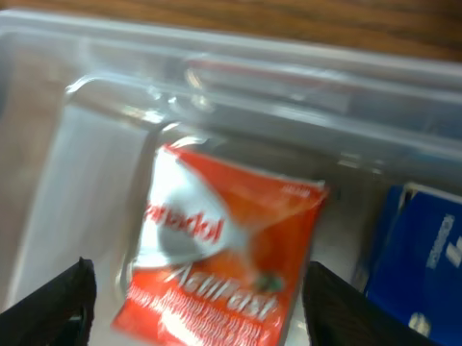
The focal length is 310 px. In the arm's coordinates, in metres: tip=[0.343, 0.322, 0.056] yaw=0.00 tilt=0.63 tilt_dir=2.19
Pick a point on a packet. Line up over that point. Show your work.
Packet: pixel (231, 214)
Going straight down, the gripper lands at: (221, 270)
Error right in the picture ≈ 0.003 m
Error up in the picture ≈ 0.020 m
Picture right, in the arm's axes = (cos(yaw), sin(yaw)) = (cos(0.00), sin(0.00)) = (1.000, 0.000)
Picture up, in the arm's axes = (-sin(yaw), cos(yaw)) = (0.000, 1.000)
Move = error right × picture right + error up × picture up = 0.003 × (1.000, 0.000) + 0.020 × (0.000, 1.000) = (0.003, 0.020) m
Goal = tip + move = (0.343, 0.322) + (0.003, 0.020) = (0.346, 0.342) m
Distance to move = √(0.003² + 0.020²) = 0.02022 m
Lined up already (within 0.02 m)? 0.02022 ≥ 0.02, so no
